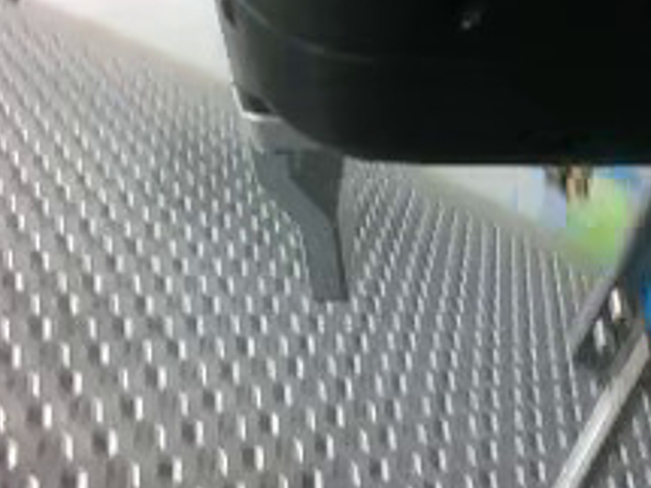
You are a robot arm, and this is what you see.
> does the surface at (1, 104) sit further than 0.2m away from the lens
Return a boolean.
true
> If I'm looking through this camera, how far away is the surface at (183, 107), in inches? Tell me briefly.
From the viewpoint of this photo, the surface at (183, 107) is 22.7in away.
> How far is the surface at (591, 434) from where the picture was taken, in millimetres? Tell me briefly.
The distance from the camera to the surface at (591, 434) is 192mm.
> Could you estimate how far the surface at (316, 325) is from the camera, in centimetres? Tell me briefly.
In this image, the depth of the surface at (316, 325) is roughly 39.1cm.
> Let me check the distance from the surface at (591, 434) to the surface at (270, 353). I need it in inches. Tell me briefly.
The surface at (591, 434) and the surface at (270, 353) sit about 7.0in from each other.
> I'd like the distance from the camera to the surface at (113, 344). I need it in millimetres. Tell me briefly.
Relative to the camera, the surface at (113, 344) sits at a depth of 323mm.
